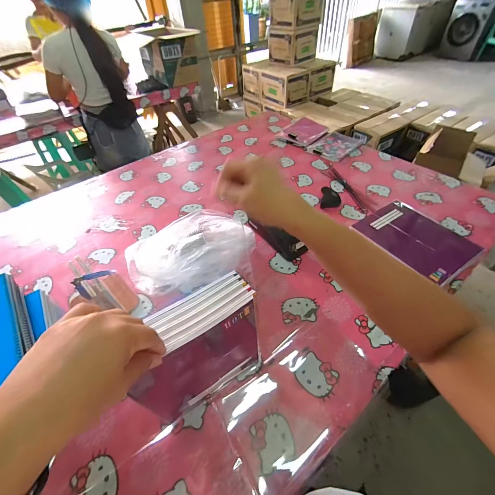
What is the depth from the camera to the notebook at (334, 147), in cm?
113.9
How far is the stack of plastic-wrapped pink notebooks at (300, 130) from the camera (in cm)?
121.2
